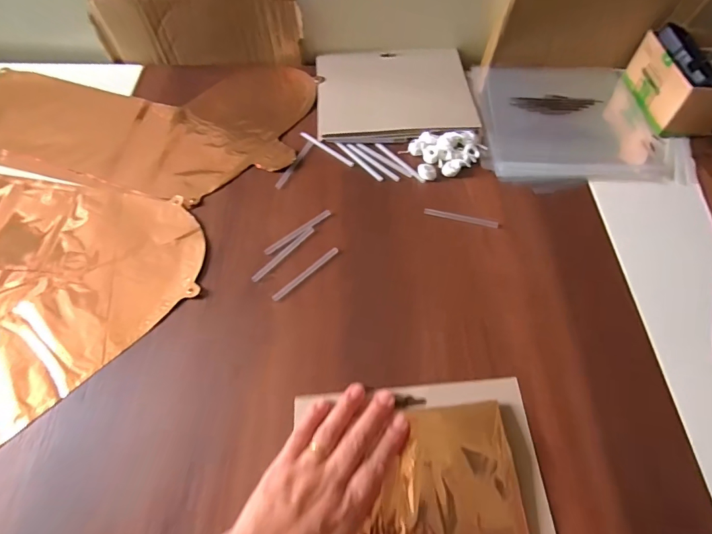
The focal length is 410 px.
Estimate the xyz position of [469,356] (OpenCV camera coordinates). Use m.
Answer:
(0.103, 0.081, 0.361)

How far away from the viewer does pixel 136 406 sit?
1.175 feet

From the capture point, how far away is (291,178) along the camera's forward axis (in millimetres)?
478

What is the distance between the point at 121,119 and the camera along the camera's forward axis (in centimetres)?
54.5

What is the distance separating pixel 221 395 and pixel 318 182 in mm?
244

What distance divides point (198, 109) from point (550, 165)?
0.45 metres

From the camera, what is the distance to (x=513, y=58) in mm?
564

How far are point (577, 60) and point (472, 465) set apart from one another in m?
0.56

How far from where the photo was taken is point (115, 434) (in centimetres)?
34.7

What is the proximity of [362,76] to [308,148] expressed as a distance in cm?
15.2

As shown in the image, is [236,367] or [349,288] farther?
[349,288]

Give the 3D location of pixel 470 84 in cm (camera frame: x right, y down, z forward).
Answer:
(15.8, -25.1, 55.1)

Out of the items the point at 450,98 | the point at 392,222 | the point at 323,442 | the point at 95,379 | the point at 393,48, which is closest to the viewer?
the point at 323,442

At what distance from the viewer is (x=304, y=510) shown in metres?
0.28

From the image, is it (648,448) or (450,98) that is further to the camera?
(450,98)

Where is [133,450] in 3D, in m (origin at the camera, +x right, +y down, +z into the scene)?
(-0.172, 0.144, 0.342)

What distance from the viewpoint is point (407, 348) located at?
374 millimetres

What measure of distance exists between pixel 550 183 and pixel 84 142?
0.56 metres

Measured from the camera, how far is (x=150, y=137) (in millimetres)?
526

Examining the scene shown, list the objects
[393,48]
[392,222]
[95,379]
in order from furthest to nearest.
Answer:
[393,48]
[392,222]
[95,379]

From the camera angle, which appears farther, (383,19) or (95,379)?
(383,19)

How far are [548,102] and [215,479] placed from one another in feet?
1.86

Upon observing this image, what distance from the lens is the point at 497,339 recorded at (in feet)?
1.20
